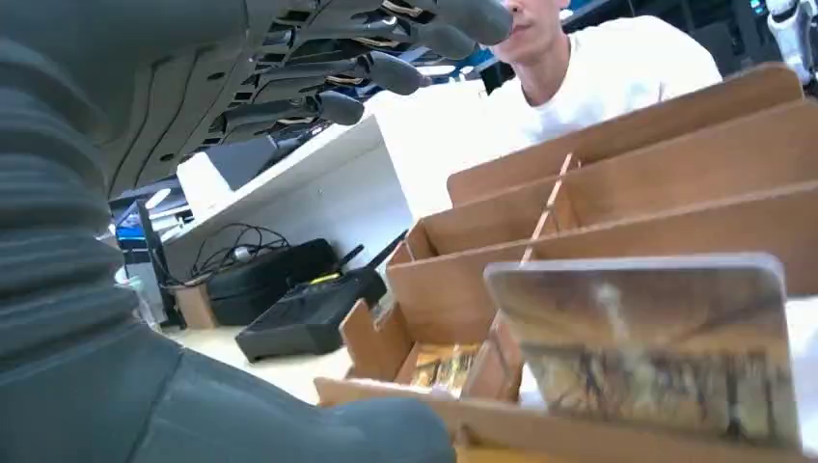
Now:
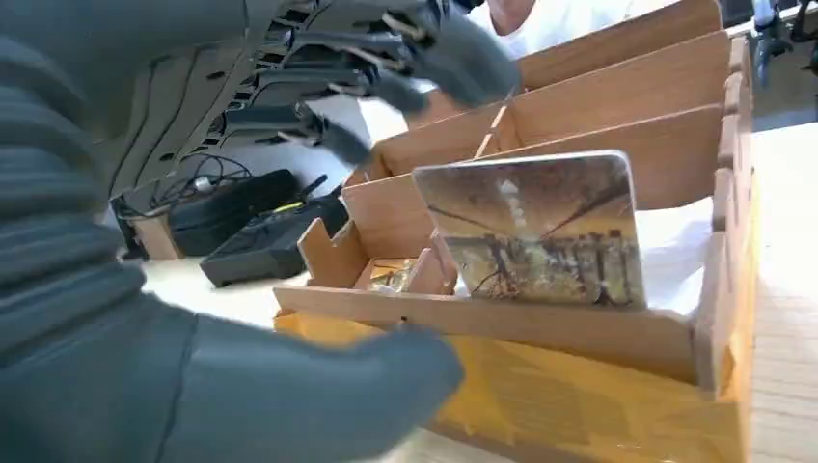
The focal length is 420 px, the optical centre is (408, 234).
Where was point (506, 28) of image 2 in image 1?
[538, 99]
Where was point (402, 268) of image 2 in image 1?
[452, 355]
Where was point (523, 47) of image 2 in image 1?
[556, 119]
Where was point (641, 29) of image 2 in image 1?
[708, 100]
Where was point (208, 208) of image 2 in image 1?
[246, 278]
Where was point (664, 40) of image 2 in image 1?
[735, 111]
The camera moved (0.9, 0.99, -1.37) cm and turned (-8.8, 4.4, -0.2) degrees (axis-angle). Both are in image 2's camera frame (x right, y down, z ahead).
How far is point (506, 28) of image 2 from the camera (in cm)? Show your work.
Same point in image 1: (538, 99)
Lens distortion: small
Corrected for the turn = (538, 99) rotated by (8.8, -4.4, 0.2) degrees = (511, 28)
Disparity in x = 511 - 506 = 5 px, too small to triangulate
Depth: about 77.7 cm
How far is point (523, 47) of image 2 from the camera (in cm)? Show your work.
Same point in image 1: (556, 119)
Lens distortion: small
Corrected for the turn = (556, 119) rotated by (8.8, -4.4, 0.2) degrees = (528, 50)
Disparity in x = 528 - 523 = 5 px, too small to triangulate
Depth: about 78.2 cm
